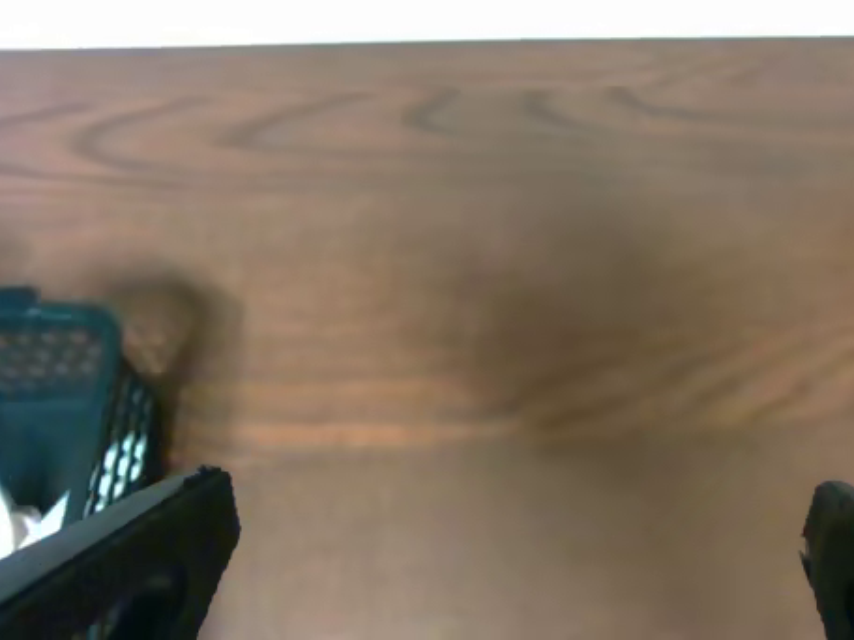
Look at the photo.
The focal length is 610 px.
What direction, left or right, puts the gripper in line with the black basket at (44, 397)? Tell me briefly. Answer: Going by the photo, left.
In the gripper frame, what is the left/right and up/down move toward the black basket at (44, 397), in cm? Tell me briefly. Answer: Move 26.8cm left and 12.0cm down.
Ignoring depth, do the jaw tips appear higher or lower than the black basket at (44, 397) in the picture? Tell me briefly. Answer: The jaw tips are lower in the picture.
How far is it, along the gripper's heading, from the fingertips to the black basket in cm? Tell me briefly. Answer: About 21.3cm.
